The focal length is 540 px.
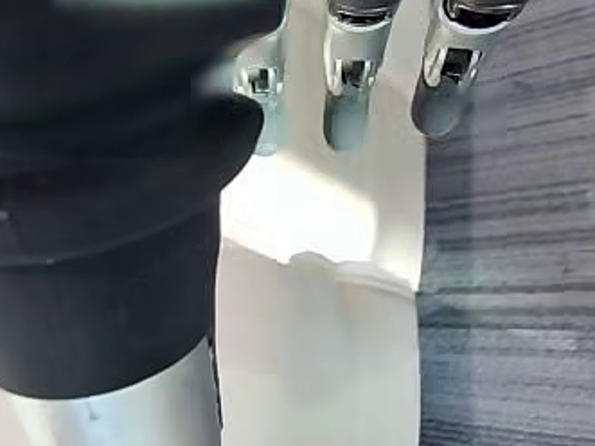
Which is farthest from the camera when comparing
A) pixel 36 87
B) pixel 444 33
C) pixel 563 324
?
pixel 563 324

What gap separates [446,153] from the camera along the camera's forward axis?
693mm

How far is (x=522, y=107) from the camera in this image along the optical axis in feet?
2.138

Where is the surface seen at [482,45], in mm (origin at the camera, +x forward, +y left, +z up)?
(159, -52, 50)

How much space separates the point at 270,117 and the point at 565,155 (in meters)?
0.522

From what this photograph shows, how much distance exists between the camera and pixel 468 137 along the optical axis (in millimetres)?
682

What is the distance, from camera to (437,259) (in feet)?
2.208

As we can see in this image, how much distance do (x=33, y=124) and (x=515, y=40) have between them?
71.6 centimetres

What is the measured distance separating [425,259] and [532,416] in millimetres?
209

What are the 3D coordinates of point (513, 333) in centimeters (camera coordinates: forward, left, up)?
(61.1, -23.8, -12.3)

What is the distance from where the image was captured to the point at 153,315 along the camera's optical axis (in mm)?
61

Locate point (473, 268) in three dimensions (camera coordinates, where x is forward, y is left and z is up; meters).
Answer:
(0.648, -0.205, -0.054)

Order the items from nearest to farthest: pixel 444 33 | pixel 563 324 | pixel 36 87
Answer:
pixel 36 87
pixel 444 33
pixel 563 324

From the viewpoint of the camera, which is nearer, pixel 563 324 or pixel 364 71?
pixel 364 71

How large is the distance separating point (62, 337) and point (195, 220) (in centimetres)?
2.0

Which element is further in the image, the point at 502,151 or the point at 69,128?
the point at 502,151

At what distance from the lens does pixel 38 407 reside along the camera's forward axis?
0.062 metres

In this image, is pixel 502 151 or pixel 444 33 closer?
pixel 444 33

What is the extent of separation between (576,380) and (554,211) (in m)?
0.180

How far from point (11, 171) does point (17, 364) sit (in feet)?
0.077

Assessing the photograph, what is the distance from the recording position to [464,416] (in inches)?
24.54

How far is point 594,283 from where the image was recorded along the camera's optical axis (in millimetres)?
578

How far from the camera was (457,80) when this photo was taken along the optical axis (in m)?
0.171
